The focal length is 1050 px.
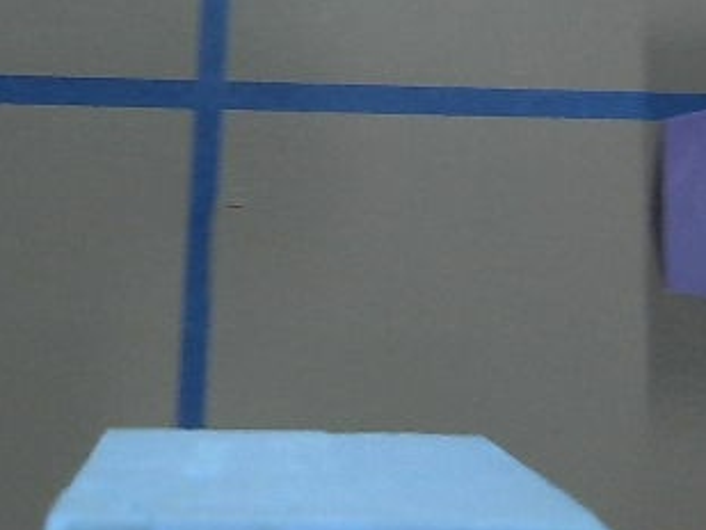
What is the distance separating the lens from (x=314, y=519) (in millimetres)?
128

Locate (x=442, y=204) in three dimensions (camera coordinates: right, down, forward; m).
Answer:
(0.031, -0.021, 0.373)

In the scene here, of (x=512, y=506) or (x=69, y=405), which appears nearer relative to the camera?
(x=512, y=506)

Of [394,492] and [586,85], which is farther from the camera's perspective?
[586,85]

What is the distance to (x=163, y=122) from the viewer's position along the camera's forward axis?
1.172 feet

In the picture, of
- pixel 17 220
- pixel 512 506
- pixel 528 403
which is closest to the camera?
pixel 512 506

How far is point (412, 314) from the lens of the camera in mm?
372

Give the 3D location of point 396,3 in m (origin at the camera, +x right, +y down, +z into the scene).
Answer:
(0.016, -0.092, 0.369)

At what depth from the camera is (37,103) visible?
35.1 centimetres

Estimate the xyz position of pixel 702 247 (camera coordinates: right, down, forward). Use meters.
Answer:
(0.112, -0.006, 0.359)

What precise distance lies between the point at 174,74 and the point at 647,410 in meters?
0.20

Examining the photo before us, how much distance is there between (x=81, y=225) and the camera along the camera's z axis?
0.35 m

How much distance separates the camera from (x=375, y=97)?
1.211 feet

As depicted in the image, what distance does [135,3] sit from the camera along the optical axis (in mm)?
355

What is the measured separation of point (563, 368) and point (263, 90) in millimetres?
141

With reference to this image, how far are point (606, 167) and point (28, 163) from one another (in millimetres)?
201

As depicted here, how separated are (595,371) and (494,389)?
0.117ft

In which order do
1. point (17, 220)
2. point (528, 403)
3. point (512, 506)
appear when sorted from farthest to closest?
point (528, 403) > point (17, 220) > point (512, 506)

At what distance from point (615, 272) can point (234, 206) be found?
0.442ft

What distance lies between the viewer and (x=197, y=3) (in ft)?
1.18

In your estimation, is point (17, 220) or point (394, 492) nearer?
point (394, 492)

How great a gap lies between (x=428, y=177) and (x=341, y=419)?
88mm

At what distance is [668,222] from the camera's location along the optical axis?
0.38 meters
